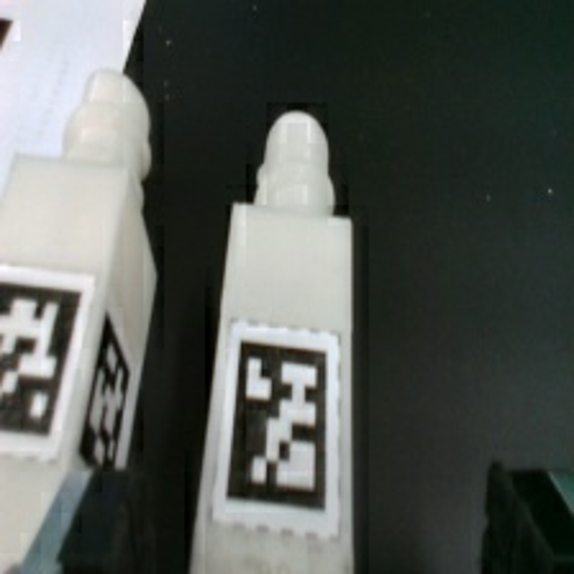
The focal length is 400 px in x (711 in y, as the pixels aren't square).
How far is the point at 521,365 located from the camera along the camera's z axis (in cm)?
12.6

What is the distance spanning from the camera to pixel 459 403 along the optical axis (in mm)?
121

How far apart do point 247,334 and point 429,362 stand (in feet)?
0.207

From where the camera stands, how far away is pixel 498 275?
136mm

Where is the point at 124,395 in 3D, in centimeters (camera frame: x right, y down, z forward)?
(-4.4, 1.7, 10.7)

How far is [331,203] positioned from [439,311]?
43 mm

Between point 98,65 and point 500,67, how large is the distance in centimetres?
16.2

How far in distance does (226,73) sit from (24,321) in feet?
0.304

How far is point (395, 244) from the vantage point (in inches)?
5.44

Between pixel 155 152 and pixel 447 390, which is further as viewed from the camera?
pixel 155 152

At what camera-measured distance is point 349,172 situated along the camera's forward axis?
147mm

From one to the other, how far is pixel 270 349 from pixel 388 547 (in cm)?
4.7

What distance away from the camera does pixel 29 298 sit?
9.2cm

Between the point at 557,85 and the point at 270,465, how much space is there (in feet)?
0.514

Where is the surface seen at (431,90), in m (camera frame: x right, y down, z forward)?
(0.056, -0.043, 0.162)

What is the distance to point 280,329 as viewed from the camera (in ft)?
0.299

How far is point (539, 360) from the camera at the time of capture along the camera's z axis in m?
0.127

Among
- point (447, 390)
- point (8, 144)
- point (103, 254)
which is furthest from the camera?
point (8, 144)

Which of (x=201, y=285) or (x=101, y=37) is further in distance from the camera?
(x=101, y=37)

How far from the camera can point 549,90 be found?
0.166 meters

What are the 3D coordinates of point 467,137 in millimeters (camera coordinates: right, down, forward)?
(67, -31, 155)

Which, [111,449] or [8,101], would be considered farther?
[8,101]

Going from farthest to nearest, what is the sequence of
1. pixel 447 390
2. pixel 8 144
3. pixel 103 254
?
pixel 8 144, pixel 447 390, pixel 103 254
